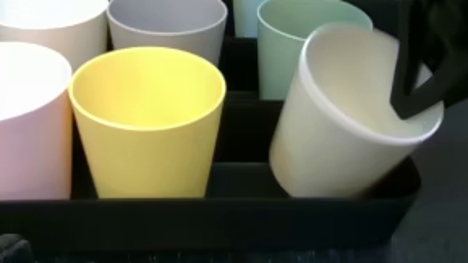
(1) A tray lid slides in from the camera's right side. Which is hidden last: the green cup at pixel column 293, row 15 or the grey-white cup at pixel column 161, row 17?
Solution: The grey-white cup
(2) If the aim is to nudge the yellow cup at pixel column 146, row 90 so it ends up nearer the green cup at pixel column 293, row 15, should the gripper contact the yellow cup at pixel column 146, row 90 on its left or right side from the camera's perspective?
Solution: Left
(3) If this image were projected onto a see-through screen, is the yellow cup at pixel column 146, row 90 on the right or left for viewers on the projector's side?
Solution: Left
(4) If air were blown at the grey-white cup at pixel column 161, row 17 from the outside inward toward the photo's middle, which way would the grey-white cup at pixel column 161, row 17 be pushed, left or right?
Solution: Right
